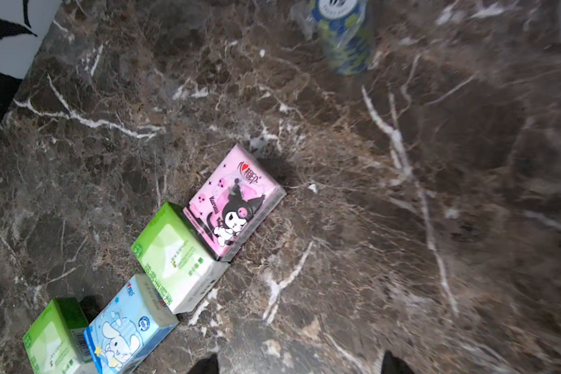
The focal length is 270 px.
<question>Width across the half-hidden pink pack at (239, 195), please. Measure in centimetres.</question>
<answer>about 7.0 centimetres</answer>
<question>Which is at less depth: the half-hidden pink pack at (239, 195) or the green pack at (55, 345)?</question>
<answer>the half-hidden pink pack</answer>
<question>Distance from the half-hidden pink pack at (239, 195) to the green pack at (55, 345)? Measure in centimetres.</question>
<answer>about 21.6 centimetres</answer>
